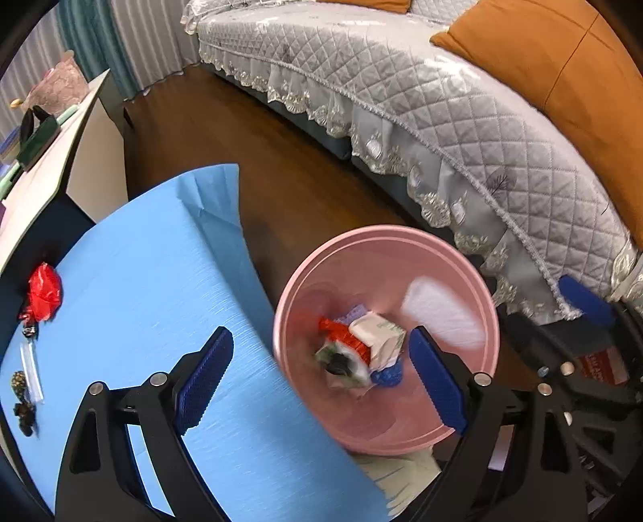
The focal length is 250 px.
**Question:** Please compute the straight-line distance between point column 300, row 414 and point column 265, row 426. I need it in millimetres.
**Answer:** Around 31 mm.

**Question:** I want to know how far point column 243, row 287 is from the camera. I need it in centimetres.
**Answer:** Around 30.3 cm.

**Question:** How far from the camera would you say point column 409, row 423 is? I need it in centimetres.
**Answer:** That's 24.2 cm.

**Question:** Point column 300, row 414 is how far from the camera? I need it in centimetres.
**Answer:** Somewhere near 16.7 cm.

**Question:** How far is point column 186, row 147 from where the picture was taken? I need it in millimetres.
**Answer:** 784 mm.

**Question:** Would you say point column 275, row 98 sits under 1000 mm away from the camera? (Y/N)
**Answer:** Y.

